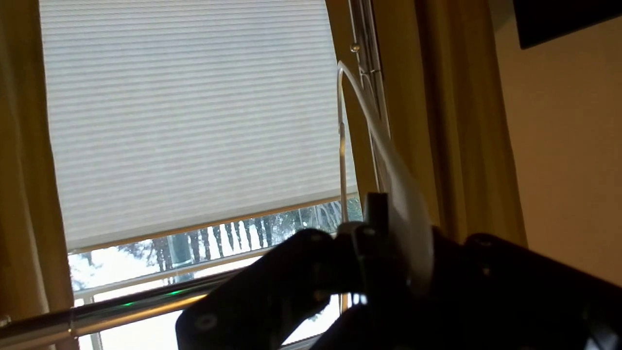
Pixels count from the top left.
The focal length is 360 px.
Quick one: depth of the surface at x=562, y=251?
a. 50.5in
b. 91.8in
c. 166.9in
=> a
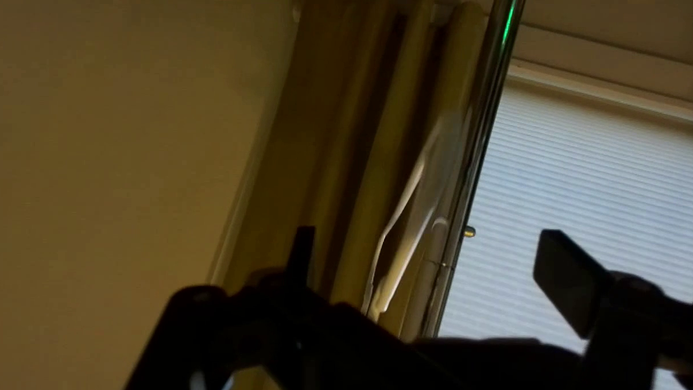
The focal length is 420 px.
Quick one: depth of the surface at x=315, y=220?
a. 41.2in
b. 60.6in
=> a
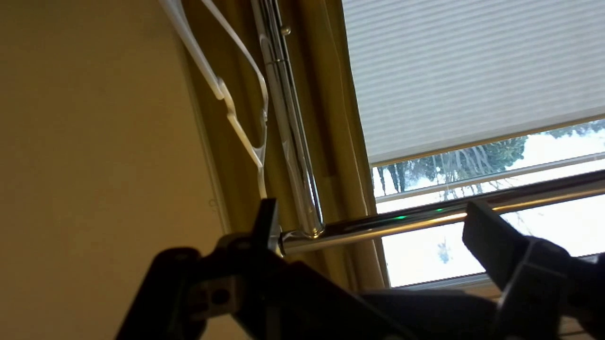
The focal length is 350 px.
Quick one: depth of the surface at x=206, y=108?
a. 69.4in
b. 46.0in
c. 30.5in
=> b
